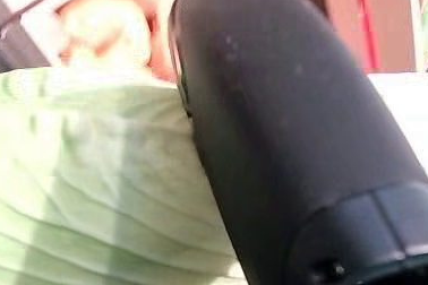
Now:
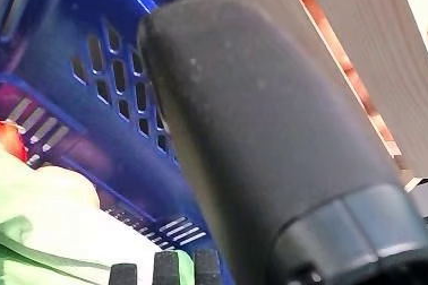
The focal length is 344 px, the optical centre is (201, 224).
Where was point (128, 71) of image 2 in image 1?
out of view
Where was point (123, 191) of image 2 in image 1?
out of view
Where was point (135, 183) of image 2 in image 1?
hidden
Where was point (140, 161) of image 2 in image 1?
hidden
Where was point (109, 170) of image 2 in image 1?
out of view
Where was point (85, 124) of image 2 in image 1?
out of view
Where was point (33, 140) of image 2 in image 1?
out of view
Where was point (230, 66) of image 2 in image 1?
moved
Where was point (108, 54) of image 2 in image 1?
out of view
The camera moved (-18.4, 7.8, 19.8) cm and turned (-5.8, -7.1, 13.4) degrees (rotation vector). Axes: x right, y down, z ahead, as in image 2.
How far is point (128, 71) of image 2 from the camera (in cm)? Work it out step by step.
Match in image 1: out of view, so can't triangulate
Estimated depth ≈ 33.3 cm
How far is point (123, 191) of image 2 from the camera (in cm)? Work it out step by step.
Match in image 1: out of view, so can't triangulate
Estimated depth ≈ 46.0 cm
